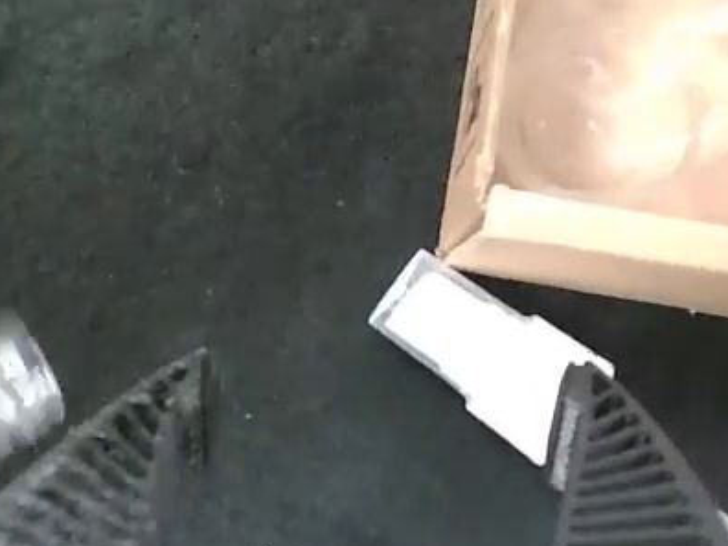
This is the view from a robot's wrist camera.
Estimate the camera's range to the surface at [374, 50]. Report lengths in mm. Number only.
172
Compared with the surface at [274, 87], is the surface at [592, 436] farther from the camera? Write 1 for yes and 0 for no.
0
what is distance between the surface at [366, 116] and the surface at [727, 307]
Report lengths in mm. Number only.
77
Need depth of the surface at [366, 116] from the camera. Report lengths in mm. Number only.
171
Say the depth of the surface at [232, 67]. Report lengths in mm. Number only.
171
